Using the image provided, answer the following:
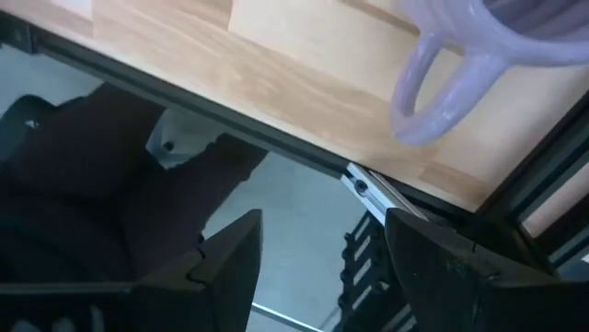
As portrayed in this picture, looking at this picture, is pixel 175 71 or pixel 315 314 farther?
pixel 315 314

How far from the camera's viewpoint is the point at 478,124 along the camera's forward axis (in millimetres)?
212

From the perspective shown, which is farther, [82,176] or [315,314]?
[315,314]

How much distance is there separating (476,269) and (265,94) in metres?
0.195

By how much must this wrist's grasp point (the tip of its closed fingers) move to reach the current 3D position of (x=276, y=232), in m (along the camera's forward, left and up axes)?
(0.951, 0.077, -0.214)

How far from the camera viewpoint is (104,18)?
22.3 centimetres

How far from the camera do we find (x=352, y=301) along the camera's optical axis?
1.165 feet

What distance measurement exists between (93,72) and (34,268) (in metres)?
0.275

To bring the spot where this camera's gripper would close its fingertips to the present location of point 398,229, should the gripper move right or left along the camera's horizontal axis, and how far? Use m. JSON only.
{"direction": "right", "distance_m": 0.022}

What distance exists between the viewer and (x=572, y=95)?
0.192 metres

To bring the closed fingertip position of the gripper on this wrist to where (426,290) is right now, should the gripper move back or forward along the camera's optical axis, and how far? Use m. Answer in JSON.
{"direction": "back", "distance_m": 0.030}

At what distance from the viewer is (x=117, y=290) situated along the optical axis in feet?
0.115

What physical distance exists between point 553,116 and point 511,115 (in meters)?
0.026

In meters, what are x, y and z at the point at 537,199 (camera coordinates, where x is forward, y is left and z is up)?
(0.207, -0.170, -0.023)

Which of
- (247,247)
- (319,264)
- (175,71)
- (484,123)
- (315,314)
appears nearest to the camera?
(247,247)

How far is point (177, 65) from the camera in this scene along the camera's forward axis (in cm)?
23.1

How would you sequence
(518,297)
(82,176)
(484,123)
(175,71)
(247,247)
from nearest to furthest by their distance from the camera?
(518,297)
(247,247)
(484,123)
(175,71)
(82,176)

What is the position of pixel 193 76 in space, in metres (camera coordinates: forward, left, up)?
(0.233, 0.080, 0.071)

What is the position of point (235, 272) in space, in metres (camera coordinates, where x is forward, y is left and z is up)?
(0.073, 0.015, -0.026)

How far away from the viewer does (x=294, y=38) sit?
20.6 cm

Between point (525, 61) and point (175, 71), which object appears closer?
point (525, 61)

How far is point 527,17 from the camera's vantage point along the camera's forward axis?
0.156 meters

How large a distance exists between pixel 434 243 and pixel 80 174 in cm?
56.6

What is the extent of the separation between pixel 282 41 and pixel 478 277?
191 mm

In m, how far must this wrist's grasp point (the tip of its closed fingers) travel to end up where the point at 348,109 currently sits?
0.134

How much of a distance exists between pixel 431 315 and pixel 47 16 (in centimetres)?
31.6

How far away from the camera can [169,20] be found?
21.5 cm
